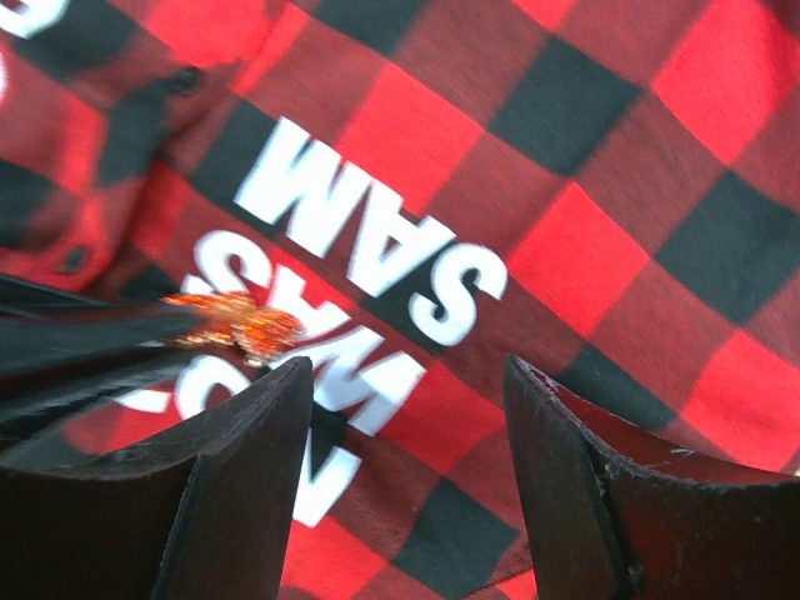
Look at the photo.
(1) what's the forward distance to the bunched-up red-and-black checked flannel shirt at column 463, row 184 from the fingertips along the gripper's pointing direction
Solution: 6.2 centimetres
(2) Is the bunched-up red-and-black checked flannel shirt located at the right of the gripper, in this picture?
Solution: Yes
